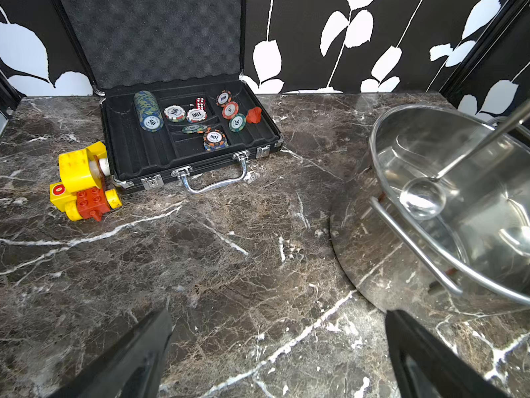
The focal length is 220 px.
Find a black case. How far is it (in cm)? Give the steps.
Pixel: (139, 43)
Endpoints: (100, 95), (244, 54)
Size in pixels = sqrt((244 - 100)**2 + (95 - 54)**2) = 150 px
Physical size ~ 29.5 cm
Distance from the camera = focal length * physical size / size in pixels = 220 * 29.5 / 150 = 43.3 cm
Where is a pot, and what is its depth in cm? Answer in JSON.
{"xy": [491, 235], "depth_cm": 34.9}
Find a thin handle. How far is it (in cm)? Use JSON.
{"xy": [389, 220], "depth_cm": 21.4}
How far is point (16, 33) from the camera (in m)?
0.380
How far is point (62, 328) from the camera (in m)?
0.252
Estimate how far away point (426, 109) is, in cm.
33.4
